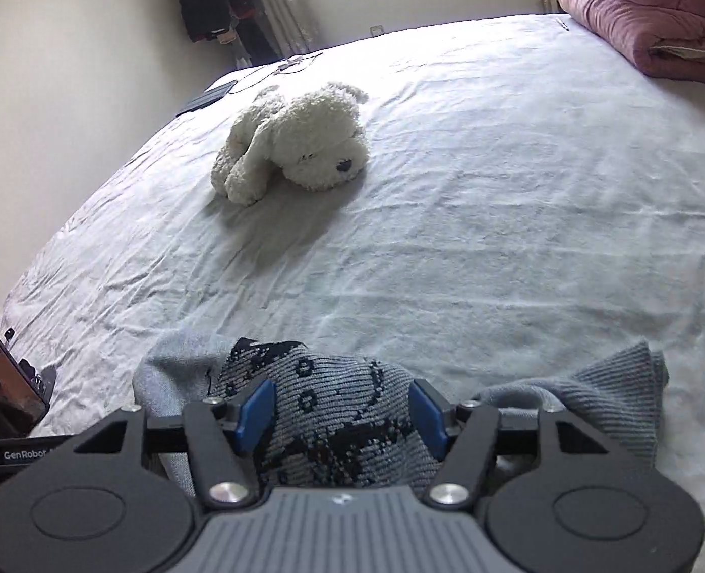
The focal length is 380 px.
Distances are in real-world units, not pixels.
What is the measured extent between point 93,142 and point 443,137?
5.859 ft

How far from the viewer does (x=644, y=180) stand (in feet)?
0.933

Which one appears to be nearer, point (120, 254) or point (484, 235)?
point (484, 235)

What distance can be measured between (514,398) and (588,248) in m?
0.178

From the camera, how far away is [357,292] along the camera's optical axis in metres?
0.314

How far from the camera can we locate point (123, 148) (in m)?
1.605

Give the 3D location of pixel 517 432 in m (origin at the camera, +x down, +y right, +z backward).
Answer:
(0.035, 0.040, -0.080)

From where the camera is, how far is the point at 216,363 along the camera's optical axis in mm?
234

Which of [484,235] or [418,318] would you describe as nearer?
[418,318]

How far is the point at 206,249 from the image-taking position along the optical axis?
0.444 m

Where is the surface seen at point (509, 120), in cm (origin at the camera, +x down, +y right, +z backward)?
(-22.2, 21.1, -43.5)

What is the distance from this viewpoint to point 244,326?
0.330 meters

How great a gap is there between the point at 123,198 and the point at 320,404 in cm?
86.4

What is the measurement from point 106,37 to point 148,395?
2.150 m

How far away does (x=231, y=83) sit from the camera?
1.280 meters

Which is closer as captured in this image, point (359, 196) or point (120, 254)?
point (359, 196)

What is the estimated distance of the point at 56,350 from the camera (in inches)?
17.00
